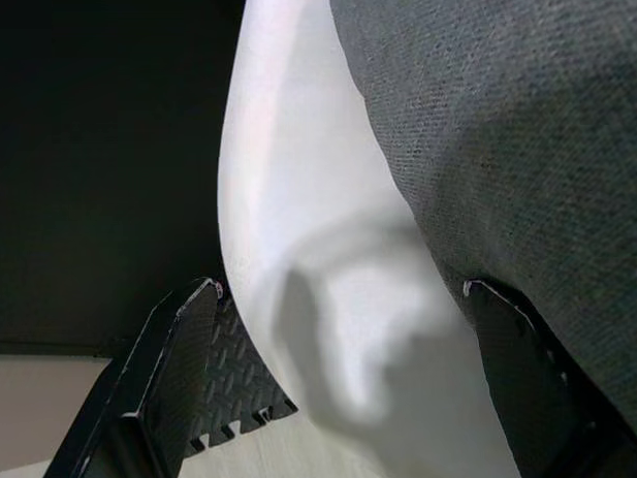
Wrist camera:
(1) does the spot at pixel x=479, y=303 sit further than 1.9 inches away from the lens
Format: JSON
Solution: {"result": true}
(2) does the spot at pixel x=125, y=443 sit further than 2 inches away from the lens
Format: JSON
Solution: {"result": true}
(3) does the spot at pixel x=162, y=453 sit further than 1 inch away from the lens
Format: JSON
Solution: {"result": true}
